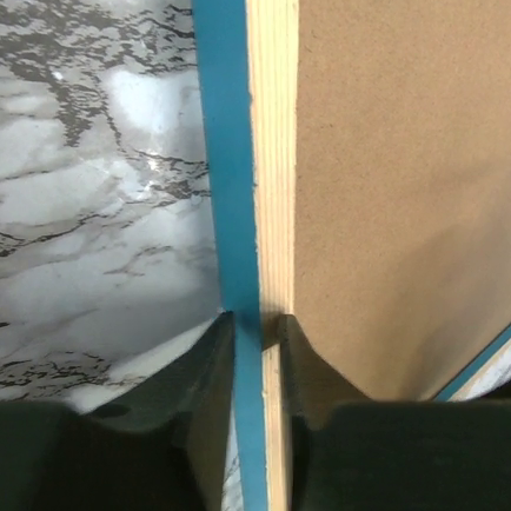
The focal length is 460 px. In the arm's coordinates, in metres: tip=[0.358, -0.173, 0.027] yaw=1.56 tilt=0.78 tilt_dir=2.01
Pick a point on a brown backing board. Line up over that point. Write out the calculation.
Brown backing board: at (455, 94)
Where the gripper would land: (256, 324)
Error right in the image ~ 0.104 m
Error up in the image ~ 0.056 m
Image right, in the arm's axes = (cos(yaw), sin(yaw)) = (cos(1.56), sin(1.56)) = (0.011, 1.000)
Image up, in the arm's axes = (-sin(yaw), cos(yaw)) = (-1.000, 0.011)
Move = error right * image right + error up * image up = 0.104 * (0.011, 1.000) + 0.056 * (-1.000, 0.011) = (-0.055, 0.105) m
Target = tip + move = (0.358, -0.173) + (-0.055, 0.105) = (0.303, -0.068) m
Length of the move = sqrt((-0.055)**2 + 0.105**2) = 0.119 m
Already lined up (within 0.02 m)? 0.119 >= 0.02, so no
